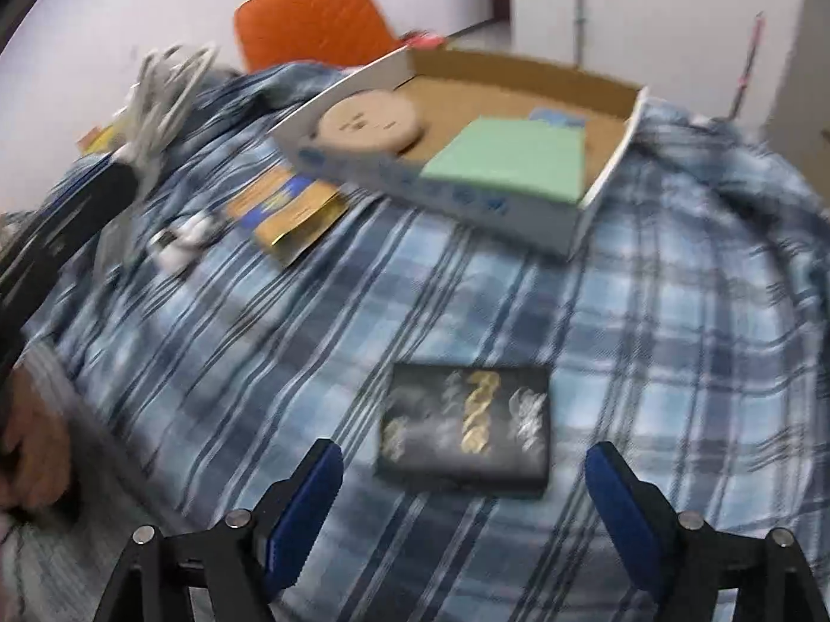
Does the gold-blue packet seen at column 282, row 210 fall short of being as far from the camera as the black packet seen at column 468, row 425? no
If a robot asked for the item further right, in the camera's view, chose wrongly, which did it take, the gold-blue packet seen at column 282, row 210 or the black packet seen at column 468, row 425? the gold-blue packet
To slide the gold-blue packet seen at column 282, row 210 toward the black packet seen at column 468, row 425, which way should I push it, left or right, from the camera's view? right
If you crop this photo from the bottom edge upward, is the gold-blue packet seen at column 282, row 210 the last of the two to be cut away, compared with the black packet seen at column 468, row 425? yes
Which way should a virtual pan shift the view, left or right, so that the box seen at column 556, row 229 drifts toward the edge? left
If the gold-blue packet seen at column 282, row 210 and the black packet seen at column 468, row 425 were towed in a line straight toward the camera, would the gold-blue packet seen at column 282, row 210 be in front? no
